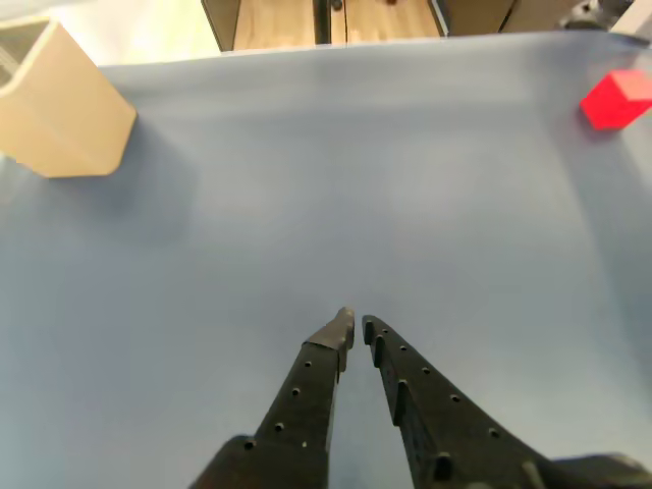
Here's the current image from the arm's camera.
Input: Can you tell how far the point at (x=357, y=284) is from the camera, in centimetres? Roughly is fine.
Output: 18 cm
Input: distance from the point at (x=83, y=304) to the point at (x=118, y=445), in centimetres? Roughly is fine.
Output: 10 cm
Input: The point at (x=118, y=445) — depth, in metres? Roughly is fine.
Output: 0.16 m
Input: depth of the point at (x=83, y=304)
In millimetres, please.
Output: 190 mm
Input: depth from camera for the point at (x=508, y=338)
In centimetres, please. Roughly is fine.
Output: 17 cm
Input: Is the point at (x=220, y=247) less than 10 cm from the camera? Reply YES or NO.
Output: NO
